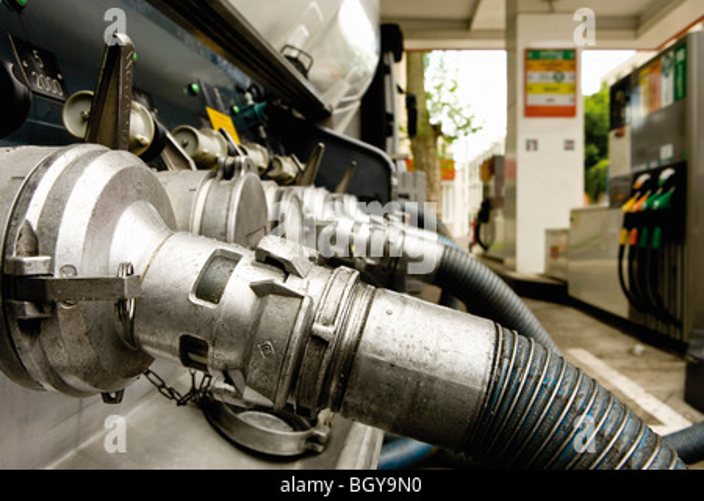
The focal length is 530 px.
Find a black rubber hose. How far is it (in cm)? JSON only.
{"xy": [557, 418], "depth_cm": 53.5}
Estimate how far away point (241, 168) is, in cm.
72.1
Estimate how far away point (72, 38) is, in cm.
75.0
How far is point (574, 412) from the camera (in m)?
0.537
